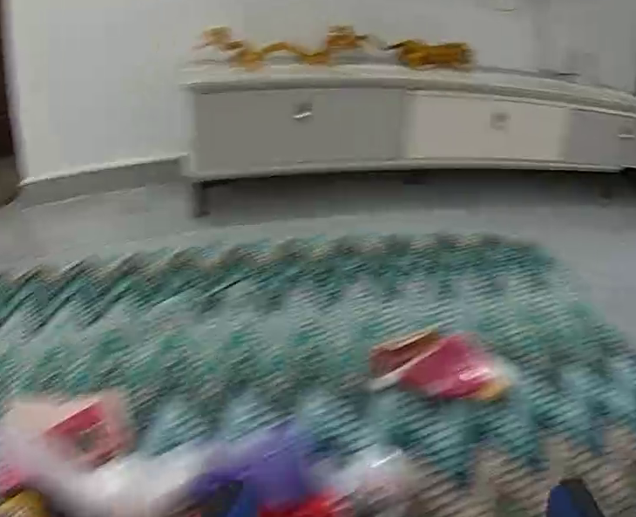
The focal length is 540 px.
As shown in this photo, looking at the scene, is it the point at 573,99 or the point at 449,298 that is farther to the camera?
the point at 573,99

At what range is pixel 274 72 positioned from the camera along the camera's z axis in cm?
147.8

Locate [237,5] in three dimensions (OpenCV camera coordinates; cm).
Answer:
(-27.5, -80.0, 154.6)

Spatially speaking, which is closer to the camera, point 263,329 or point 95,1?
point 263,329

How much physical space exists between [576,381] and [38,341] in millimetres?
368

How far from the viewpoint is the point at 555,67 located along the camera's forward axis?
186.8 centimetres

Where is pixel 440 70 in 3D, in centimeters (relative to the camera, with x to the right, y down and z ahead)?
(37.3, -62.1, 163.3)

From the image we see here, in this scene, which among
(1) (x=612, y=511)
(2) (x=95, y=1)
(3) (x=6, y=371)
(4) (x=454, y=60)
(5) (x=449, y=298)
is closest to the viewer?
(1) (x=612, y=511)

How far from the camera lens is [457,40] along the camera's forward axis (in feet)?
5.732

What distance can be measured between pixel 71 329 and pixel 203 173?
3.966 ft

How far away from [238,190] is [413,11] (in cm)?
83.6

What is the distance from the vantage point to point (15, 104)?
154.3cm

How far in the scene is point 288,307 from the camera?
37.4cm

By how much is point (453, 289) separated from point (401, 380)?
12.5 cm

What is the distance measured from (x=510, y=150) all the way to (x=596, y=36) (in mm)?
720

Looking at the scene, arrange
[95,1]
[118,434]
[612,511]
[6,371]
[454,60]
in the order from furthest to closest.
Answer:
[454,60] → [95,1] → [6,371] → [118,434] → [612,511]

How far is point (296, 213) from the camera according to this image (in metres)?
1.609

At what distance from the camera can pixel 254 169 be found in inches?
61.00

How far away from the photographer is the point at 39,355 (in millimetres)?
328

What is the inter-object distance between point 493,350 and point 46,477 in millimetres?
276

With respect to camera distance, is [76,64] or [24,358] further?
[76,64]

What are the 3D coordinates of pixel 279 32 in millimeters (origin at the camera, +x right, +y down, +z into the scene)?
(-144, -728, 1617)

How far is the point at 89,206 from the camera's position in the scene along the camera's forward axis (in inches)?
65.91
